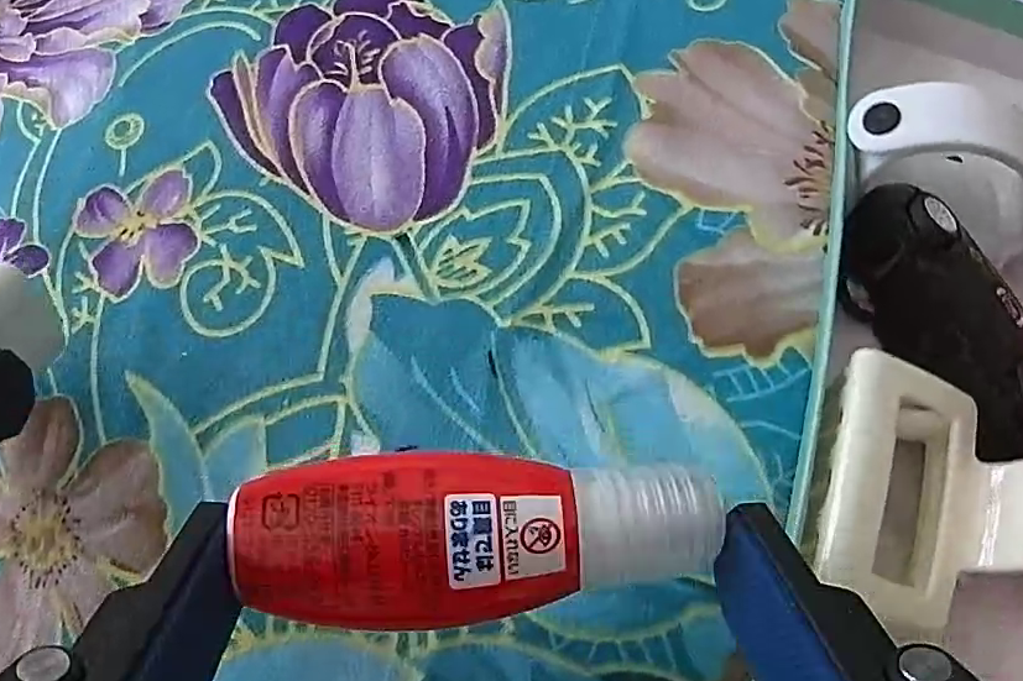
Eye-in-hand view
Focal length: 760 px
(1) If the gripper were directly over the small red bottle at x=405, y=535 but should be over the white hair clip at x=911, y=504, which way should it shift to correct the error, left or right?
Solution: right
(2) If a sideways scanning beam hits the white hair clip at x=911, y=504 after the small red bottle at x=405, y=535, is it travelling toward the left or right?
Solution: right
